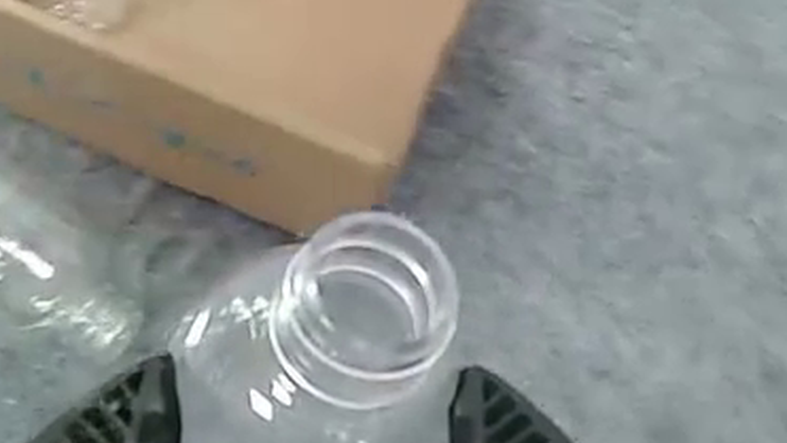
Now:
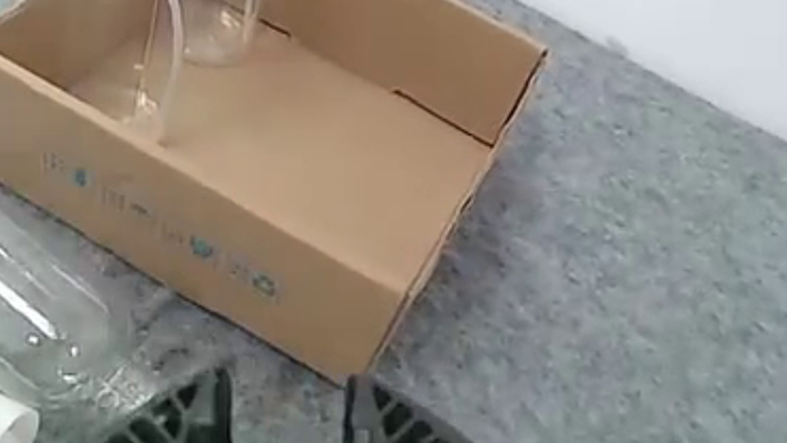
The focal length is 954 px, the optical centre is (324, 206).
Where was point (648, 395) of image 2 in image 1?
[661, 214]
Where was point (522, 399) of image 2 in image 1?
[530, 239]
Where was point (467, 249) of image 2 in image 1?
[463, 81]
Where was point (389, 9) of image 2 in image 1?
out of view
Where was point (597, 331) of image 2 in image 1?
[607, 153]
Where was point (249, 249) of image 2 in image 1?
[221, 136]
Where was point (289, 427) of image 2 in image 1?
hidden
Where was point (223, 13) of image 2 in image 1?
out of view
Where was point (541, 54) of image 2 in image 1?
out of view
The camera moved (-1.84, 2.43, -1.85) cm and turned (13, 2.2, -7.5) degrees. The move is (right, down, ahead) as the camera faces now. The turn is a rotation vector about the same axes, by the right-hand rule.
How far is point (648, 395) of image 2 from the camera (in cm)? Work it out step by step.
Same point in image 1: (661, 214)
Lens distortion: small
Corrected for the turn = (661, 214) rotated by (-13, -2.2, 7.5) degrees = (612, 476)
Shift in y = 476 − 395 = 81 px
Pixels from centre = 476 − 206 = 270 px
Depth = (focal length × move down − pixels from centre × move ahead) ÷ shift = (954 × 2.43 − 270 × (-1.85)) ÷ 81 = (2318.22 − (-499.5)) ÷ 81 = 2817.72 ÷ 81 = 34.8 cm
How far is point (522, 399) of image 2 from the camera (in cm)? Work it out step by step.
Same point in image 1: (530, 239)
Lens distortion: small
Corrected for the turn = (530, 239) rotated by (-13, -2.2, 7.5) degrees = (478, 485)
Shift in y = 485 − 399 = 86 px
Pixels from centre = 485 − 206 = 279 px
Depth = (focal length × move down − pixels from centre × move ahead) ÷ shift = (954 × 2.43 − 279 × (-1.85)) ÷ 86 = (2318.22 − (-516.15)) ÷ 86 = 2834.37 ÷ 86 = 33.0 cm
